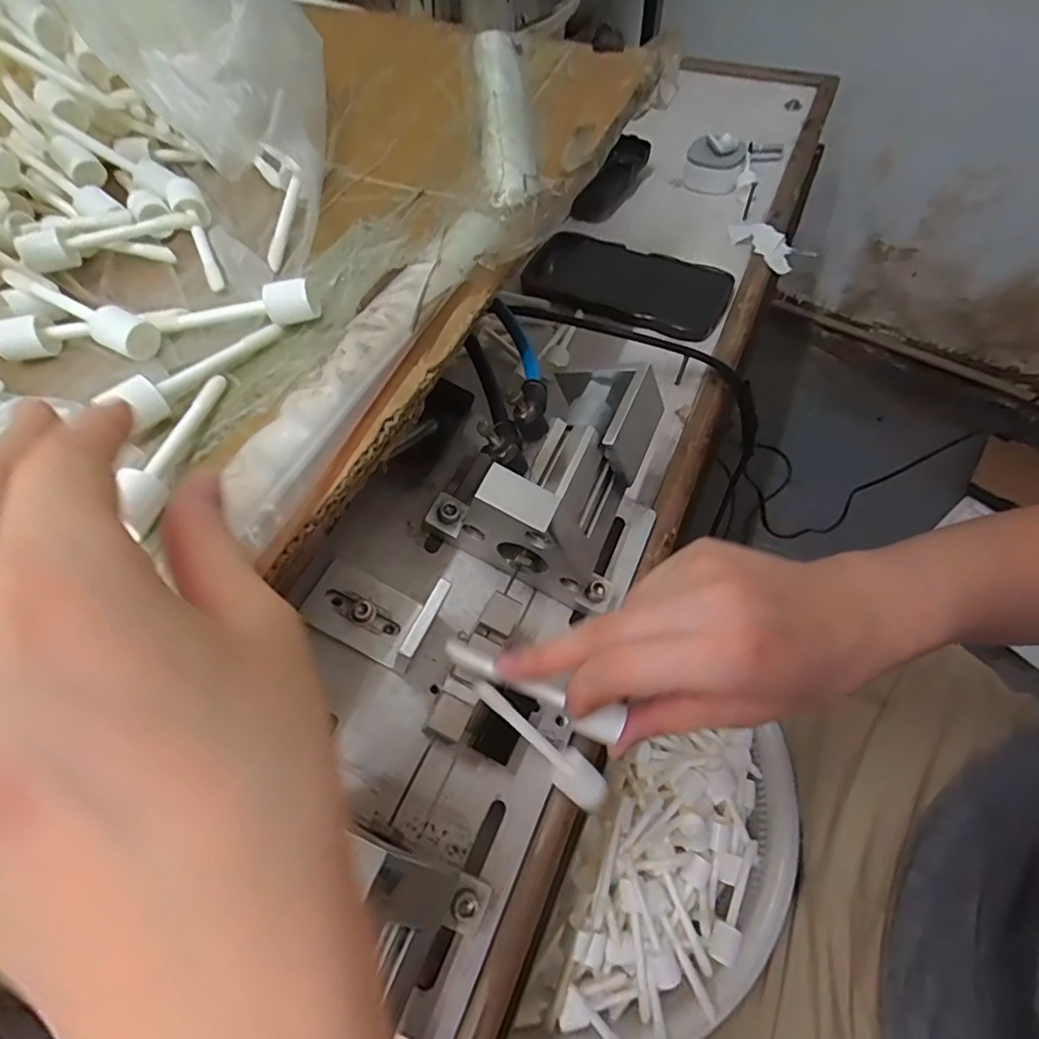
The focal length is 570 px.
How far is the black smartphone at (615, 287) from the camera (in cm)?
48.3
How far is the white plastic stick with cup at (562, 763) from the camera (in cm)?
26.5
